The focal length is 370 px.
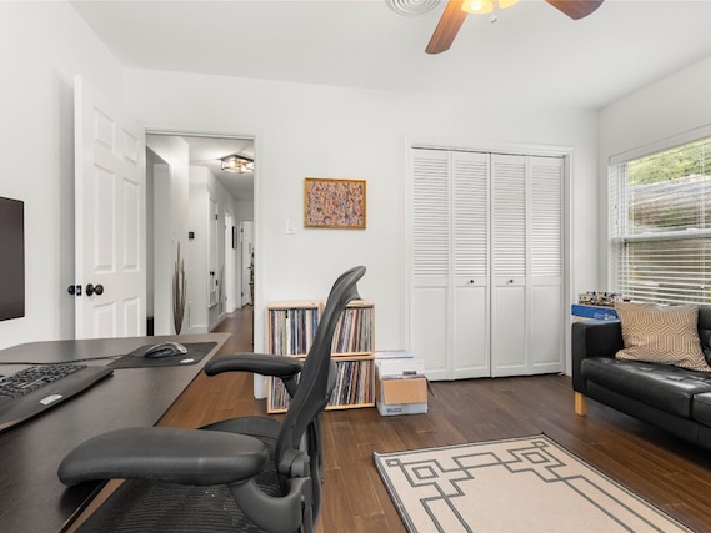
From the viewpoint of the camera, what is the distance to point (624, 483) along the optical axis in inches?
68.9

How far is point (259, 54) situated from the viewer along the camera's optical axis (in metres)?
2.60

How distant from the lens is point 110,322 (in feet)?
7.48

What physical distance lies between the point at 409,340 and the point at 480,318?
733 mm

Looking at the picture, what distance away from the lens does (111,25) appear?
2309 millimetres

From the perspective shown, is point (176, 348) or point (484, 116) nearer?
point (176, 348)

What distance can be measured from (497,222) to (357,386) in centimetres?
195

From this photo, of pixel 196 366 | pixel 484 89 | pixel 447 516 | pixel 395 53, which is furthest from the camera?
pixel 484 89

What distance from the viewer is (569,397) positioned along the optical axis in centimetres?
291

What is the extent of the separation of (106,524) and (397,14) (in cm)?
242

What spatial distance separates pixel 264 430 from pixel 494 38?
8.60 ft

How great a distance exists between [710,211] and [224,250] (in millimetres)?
7038

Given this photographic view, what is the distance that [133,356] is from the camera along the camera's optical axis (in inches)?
52.3

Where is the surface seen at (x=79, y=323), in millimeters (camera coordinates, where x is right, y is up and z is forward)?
(-1456, -304, 1972)

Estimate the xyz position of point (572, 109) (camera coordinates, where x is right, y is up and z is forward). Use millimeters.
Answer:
(2087, 1509, 3473)

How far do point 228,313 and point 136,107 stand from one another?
5.54m

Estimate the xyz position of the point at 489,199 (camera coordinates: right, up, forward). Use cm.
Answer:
(124, 62, 337)

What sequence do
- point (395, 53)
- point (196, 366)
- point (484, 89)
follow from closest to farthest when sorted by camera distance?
1. point (196, 366)
2. point (395, 53)
3. point (484, 89)

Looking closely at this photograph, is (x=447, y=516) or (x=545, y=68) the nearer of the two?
(x=447, y=516)

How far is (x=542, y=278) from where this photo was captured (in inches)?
137

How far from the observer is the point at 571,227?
3442 mm

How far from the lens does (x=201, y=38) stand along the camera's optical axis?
95.2 inches

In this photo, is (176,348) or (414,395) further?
(414,395)
